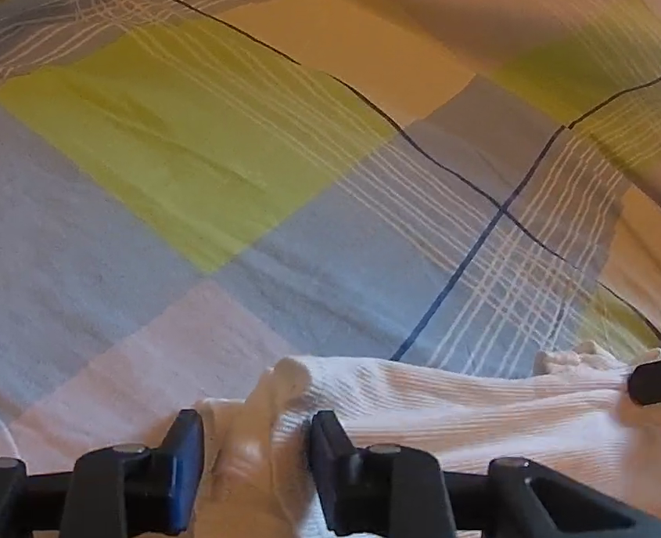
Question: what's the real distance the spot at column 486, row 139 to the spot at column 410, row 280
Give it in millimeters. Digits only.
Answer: 161

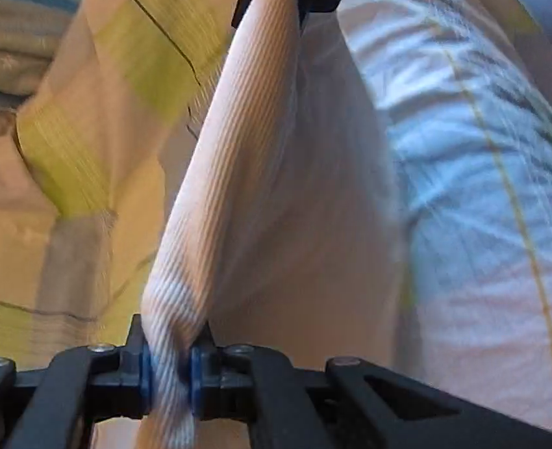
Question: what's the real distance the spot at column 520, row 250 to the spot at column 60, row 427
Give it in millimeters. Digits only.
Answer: 213

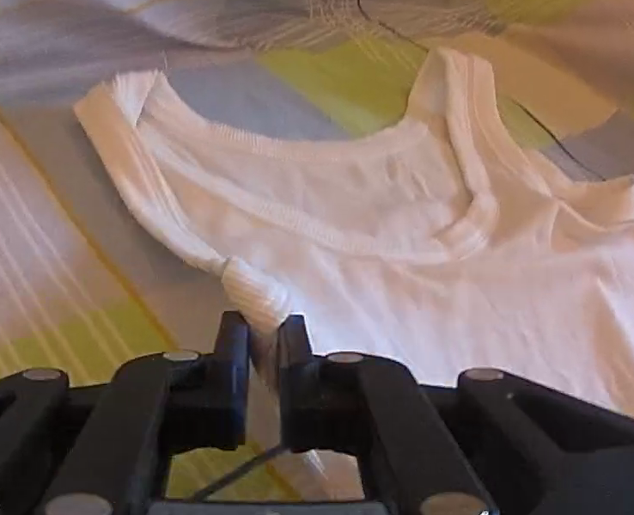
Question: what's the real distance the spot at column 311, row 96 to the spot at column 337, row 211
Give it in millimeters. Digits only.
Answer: 103

